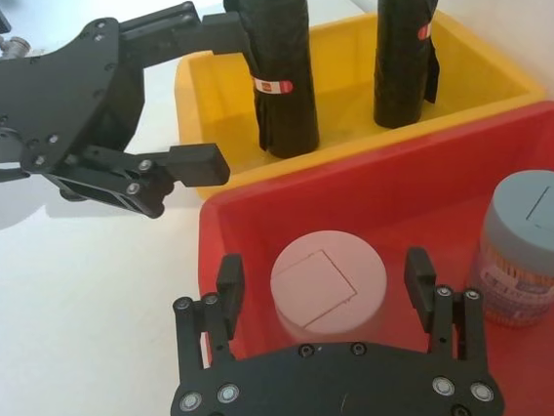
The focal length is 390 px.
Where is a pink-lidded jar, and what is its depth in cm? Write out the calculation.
Location: (329, 283)
Edge pixels: (270, 286), (386, 286)
Size in the image = 386 − 270 = 116 px
Physical size ≈ 4.8 cm
Depth = focal length × physical size / size in the image = 390 × 4.8 / 116 = 16.1 cm
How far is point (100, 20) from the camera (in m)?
0.179
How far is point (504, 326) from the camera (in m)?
0.214
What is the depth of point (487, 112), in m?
0.242
